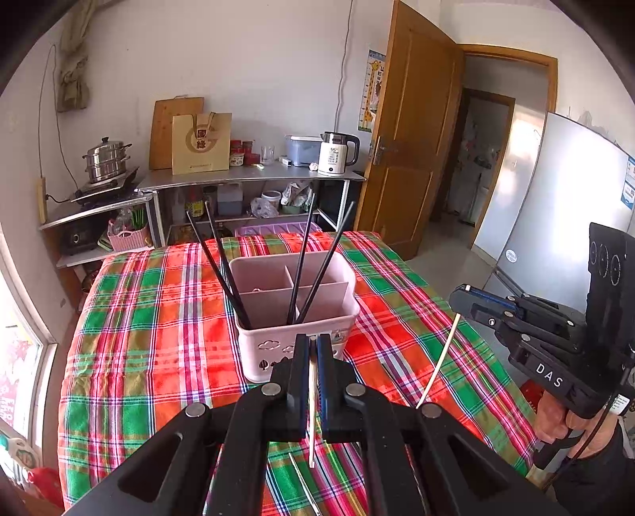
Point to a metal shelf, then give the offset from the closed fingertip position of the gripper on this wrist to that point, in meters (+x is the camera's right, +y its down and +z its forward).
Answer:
[254,175], offset (-0.294, -0.537, 0.969)

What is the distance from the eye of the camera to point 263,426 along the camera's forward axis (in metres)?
0.065

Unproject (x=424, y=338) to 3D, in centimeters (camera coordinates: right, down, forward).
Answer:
(19.9, 11.0, 40.2)

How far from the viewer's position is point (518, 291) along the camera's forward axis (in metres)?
0.774

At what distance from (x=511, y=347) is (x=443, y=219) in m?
3.671

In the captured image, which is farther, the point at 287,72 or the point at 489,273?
the point at 489,273

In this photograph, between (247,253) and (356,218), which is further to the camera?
(356,218)

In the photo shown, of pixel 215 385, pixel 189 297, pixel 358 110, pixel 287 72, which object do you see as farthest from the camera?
pixel 358 110

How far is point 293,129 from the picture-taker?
1382mm

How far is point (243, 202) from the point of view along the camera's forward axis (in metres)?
1.465

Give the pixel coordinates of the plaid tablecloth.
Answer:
[159, 337]

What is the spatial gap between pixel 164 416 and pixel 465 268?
8.703ft

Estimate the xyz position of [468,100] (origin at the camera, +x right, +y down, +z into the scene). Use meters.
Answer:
(2.039, -2.363, 2.098)

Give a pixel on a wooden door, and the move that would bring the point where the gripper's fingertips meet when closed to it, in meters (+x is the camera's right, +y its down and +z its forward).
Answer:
(413,131), offset (0.627, -0.964, 1.125)

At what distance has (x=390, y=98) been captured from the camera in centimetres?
103.8

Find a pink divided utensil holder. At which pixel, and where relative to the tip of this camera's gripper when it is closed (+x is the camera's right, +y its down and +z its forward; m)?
(278,341), offset (-0.041, 0.039, 0.143)

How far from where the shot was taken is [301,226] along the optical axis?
1.564 m

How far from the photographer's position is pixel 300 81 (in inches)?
46.65

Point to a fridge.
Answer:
(556, 206)

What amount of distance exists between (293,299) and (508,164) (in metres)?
2.926

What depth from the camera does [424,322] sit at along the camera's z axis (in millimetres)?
442

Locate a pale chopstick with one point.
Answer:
[312, 437]

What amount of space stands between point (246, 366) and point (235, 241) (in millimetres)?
364
